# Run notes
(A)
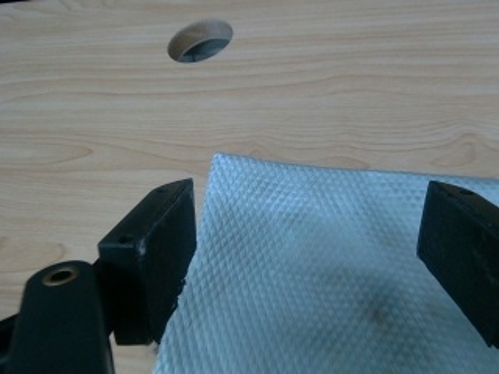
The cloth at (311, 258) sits 13.4cm from the camera.
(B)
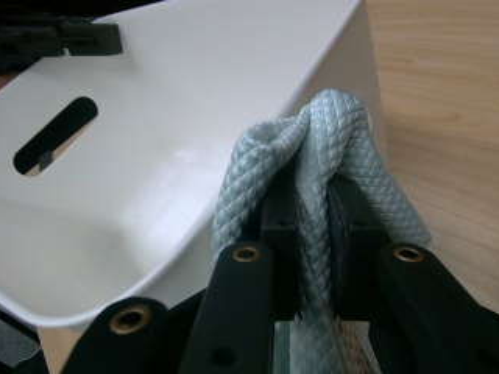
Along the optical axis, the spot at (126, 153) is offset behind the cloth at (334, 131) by 23.0cm.
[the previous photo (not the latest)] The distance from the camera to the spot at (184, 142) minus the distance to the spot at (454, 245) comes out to 11.8cm.
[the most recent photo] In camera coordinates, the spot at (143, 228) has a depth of 30.8cm.
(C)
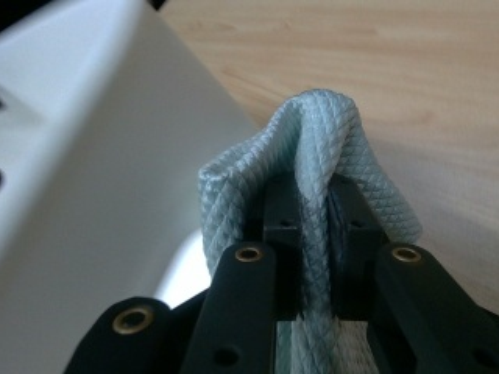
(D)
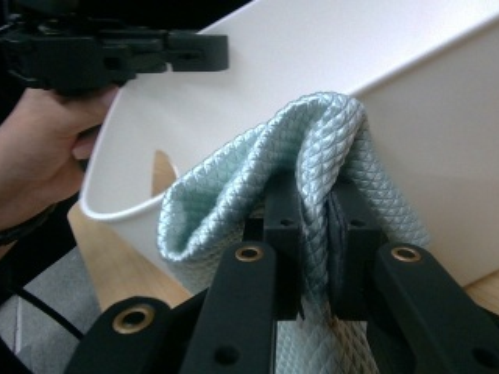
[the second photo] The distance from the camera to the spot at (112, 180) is 32.0cm.
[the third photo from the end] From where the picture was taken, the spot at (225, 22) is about 22.9cm away.
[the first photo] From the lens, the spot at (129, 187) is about 19.0cm away.
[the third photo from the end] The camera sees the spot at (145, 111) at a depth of 32.3cm.
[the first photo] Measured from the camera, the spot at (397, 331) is 11.3cm away.
